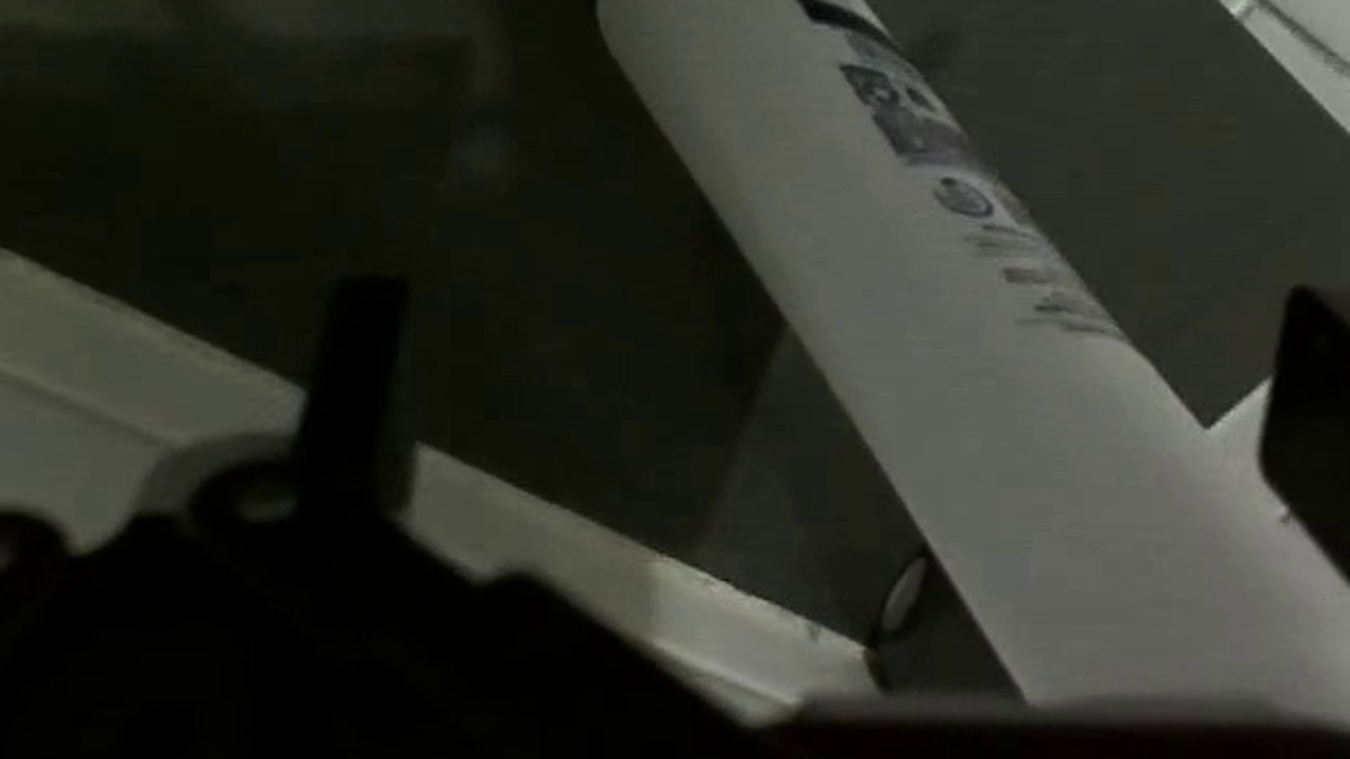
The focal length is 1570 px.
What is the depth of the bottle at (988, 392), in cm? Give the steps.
Real span ≈ 4.4 cm
Edge pixels: (887, 478), (1098, 300)
Span in pixels = √((1098 − 887)² + (478 − 300)²) = 276 px
Distance from the camera = focal length × real span ÷ span in pixels = 1570 × 4.4 ÷ 276 = 25.0 cm
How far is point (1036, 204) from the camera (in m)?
0.422
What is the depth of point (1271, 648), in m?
0.194
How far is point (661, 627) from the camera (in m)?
0.446
